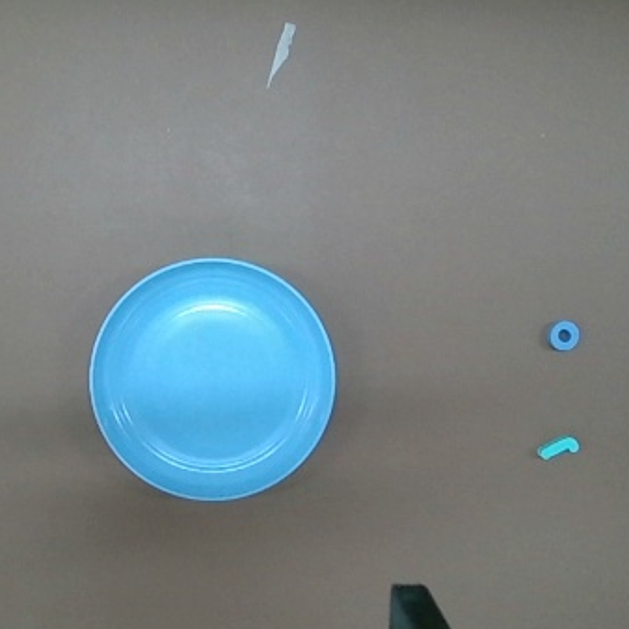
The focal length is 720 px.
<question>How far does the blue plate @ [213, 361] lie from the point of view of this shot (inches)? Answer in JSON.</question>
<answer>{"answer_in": 23.5}</answer>
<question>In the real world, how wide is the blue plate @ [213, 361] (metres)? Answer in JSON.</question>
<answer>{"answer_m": 0.197}</answer>
